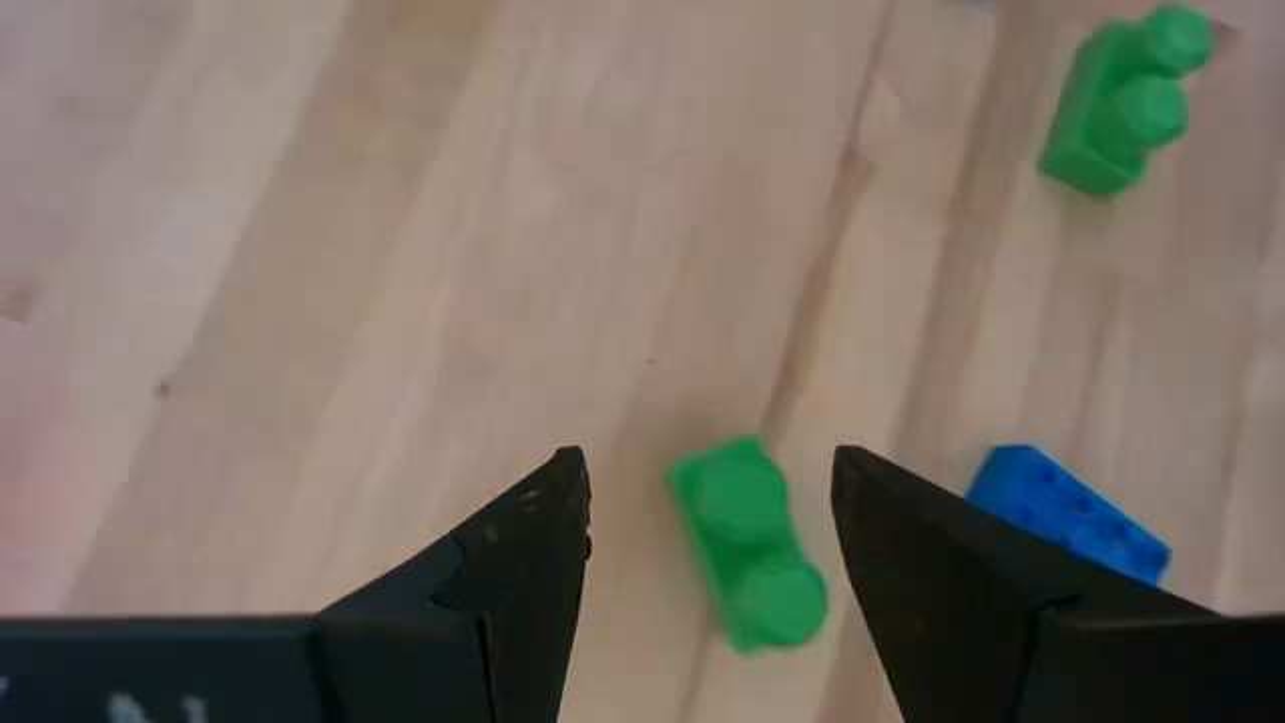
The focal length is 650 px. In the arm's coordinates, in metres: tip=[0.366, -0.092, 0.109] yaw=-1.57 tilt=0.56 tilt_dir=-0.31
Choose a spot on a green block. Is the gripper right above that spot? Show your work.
Green block: at (729, 491)
Going straight down, the gripper lands at: (615, 486)
Gap right in the picture ≈ 0.029 m
Gap up in the picture ≈ -0.002 m
Picture right, in the arm's axes = (cos(yaw), sin(yaw)) = (cos(-1.57), sin(-1.57)) = (0.001, -1.000)
Picture up, in the arm's axes = (-sin(yaw), cos(yaw)) = (1.000, 0.001)
Move = gap right * picture right + gap up * picture up = 0.029 * (0.001, -1.000) + (-0.002) * (1.000, 0.001) = (-0.002, -0.029) m
Target = tip + move = (0.366, -0.092) + (-0.002, -0.029) = (0.364, -0.121) m
Length of the move = sqrt((-0.002)^2 + (-0.029)^2) = 0.029 m
Lined up (within 0.02 m)? 0.029 >= 0.02, so no
